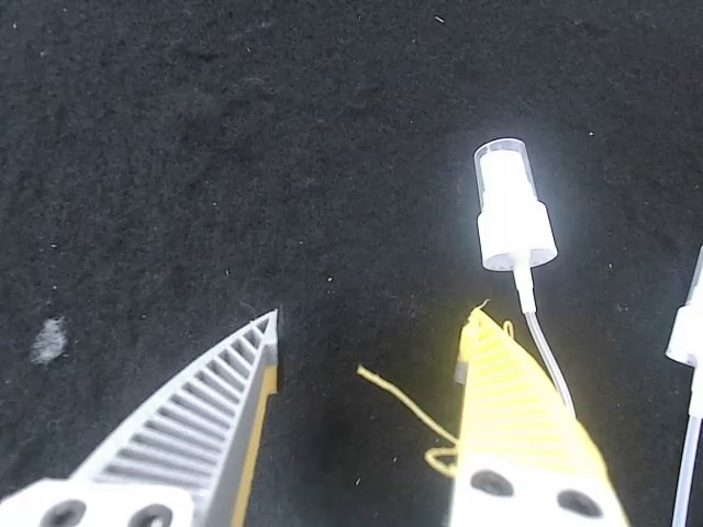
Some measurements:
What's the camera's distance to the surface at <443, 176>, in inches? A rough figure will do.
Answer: 7
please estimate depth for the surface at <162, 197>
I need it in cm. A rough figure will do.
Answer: 16
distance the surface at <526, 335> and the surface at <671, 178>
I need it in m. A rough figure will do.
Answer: 0.09
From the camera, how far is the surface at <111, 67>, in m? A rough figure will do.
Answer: 0.18
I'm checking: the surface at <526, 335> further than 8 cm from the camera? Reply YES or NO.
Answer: YES
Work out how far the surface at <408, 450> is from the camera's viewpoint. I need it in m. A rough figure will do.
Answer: 0.15
